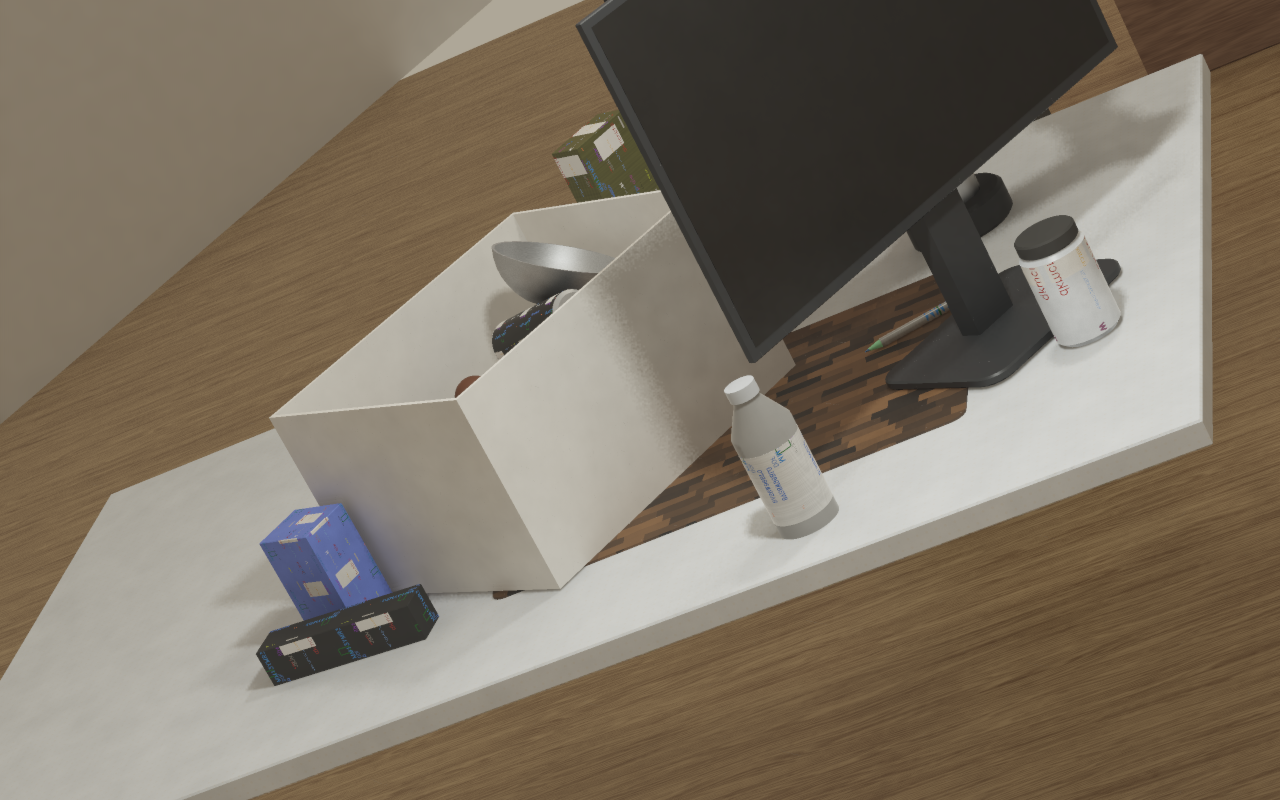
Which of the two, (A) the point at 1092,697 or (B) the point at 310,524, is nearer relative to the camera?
(B) the point at 310,524

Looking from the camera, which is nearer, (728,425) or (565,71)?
(728,425)

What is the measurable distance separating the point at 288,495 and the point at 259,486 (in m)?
0.087

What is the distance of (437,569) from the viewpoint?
362.9 cm

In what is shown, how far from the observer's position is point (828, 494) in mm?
3362

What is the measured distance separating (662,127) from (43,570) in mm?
3473

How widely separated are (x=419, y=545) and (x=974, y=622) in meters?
1.182

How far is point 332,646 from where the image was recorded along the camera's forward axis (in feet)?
11.810

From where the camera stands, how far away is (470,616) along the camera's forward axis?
3.565 m

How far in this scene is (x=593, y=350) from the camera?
3561 millimetres

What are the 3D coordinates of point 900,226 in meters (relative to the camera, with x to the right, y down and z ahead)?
(0.250, -0.167, 3.479)

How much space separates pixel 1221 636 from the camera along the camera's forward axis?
168.03 inches

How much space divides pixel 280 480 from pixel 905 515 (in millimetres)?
1121

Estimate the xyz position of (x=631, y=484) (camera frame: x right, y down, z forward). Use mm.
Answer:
(-8, 84, 3584)

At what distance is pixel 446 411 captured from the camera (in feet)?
11.356

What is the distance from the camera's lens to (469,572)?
3.596 metres

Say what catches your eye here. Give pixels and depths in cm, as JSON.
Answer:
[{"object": "monitor", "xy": [845, 149], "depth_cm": 343.6}, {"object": "pen", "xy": [910, 326], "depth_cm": 367.2}]

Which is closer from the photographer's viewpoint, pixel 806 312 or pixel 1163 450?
pixel 1163 450
